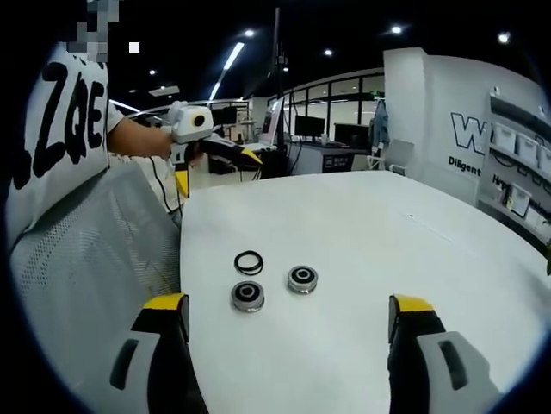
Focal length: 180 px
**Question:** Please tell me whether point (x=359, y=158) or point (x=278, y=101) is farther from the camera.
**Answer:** point (x=359, y=158)

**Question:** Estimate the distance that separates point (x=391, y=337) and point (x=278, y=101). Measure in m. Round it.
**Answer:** 0.9

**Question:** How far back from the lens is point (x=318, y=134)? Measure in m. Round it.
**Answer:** 2.6

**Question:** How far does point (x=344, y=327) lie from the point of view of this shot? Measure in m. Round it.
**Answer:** 0.2

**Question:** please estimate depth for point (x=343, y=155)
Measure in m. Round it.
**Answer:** 2.2

